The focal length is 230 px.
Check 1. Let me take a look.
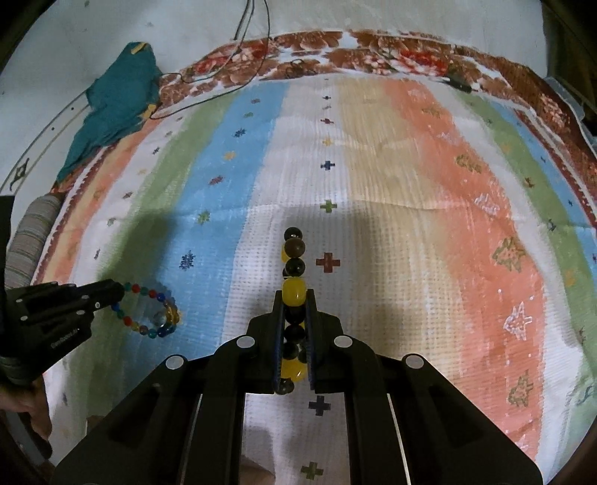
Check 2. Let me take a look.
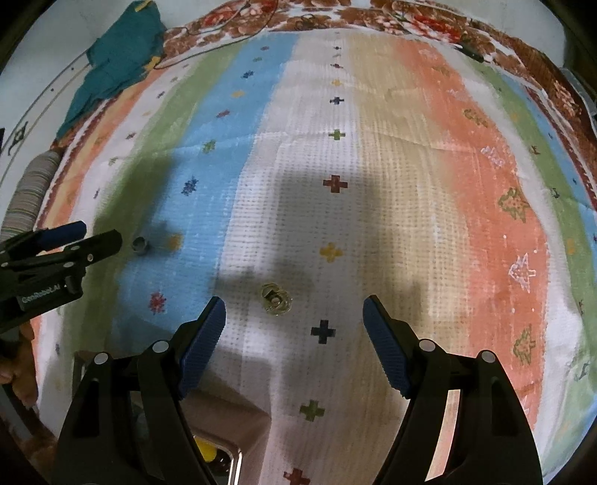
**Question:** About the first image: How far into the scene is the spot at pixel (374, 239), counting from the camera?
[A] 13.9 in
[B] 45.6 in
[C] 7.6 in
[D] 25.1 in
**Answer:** [C]

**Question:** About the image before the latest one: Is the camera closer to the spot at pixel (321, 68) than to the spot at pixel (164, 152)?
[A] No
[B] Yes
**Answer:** [A]

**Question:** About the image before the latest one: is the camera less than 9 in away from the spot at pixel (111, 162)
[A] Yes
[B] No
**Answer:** [B]

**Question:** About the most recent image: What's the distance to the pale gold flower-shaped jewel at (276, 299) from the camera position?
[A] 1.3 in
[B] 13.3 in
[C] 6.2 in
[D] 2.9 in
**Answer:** [C]

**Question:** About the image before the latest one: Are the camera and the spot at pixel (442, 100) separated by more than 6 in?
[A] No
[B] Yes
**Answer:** [B]

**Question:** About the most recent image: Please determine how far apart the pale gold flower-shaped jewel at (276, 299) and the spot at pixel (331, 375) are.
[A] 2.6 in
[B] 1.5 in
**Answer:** [A]

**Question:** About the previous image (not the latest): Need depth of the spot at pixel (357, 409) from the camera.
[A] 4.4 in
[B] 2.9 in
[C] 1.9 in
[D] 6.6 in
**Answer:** [C]

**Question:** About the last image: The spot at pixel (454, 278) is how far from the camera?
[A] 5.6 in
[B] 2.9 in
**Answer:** [A]

